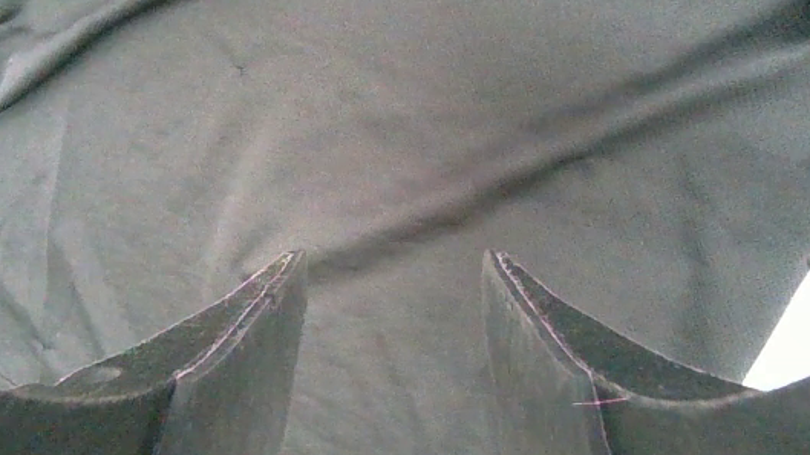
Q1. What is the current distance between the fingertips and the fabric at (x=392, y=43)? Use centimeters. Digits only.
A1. 11.9

